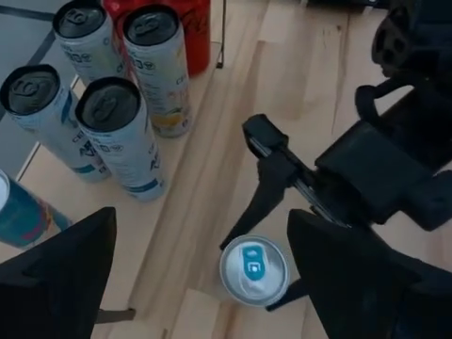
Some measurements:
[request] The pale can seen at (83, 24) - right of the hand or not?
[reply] No
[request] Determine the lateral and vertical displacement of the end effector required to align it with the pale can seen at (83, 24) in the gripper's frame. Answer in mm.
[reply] 107 mm left, 90 mm up
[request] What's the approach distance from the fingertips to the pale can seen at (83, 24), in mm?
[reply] 227 mm
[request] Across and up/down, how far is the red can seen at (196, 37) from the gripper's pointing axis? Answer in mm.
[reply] 6 mm right, 85 mm up
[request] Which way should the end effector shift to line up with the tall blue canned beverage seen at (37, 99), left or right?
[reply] Left
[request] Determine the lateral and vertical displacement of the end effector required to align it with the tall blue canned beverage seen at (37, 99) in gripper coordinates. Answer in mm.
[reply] 133 mm left, 26 mm up
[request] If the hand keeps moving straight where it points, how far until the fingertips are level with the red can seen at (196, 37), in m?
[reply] 0.322 m
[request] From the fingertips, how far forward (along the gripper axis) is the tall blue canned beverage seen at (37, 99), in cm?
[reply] 16.4 cm
